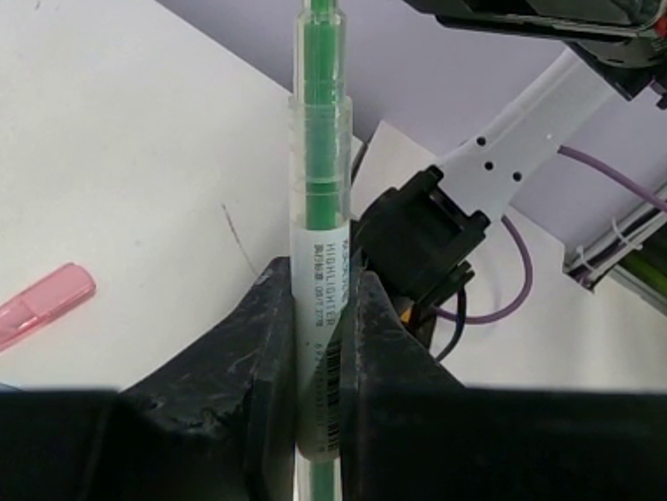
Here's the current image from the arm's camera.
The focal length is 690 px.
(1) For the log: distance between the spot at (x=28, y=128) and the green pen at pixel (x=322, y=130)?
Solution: 0.497 m
